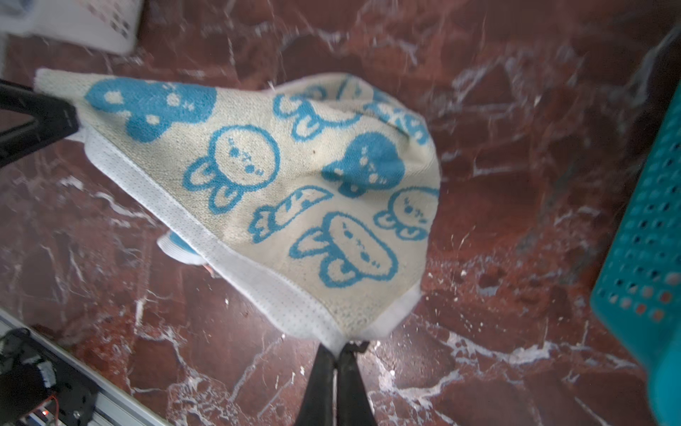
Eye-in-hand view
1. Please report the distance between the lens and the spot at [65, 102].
The camera is 133 mm from the spot at [65, 102].
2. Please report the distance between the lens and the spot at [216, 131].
The camera is 161 mm from the spot at [216, 131].
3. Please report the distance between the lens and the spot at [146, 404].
The camera is 328 mm from the spot at [146, 404].
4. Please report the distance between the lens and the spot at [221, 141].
The camera is 162 mm from the spot at [221, 141].
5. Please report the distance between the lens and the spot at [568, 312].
The camera is 209 mm from the spot at [568, 312].
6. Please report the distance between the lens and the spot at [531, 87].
The camera is 215 mm from the spot at [531, 87].
